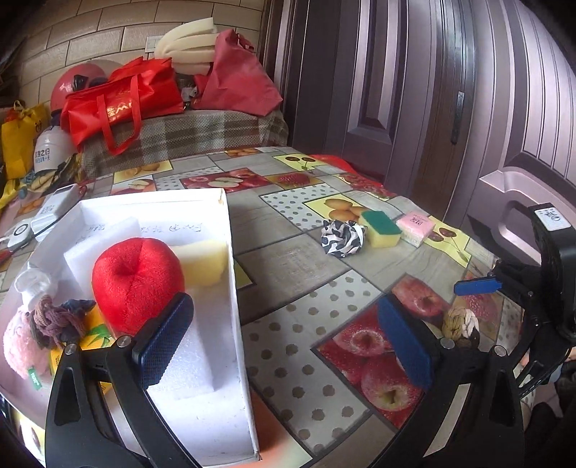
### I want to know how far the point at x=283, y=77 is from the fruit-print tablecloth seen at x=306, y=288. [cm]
Somewhere around 87.2 cm.

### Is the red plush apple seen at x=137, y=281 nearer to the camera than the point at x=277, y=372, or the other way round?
Going with the red plush apple seen at x=137, y=281.

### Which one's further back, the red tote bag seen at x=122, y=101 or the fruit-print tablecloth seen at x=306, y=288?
It's the red tote bag.

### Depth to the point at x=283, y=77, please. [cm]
It's 74.0 cm away.

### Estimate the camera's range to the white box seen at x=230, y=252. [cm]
Estimated at 18.1 cm.

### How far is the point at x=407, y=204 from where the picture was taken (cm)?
The camera is 41.3 cm from the point at x=407, y=204.

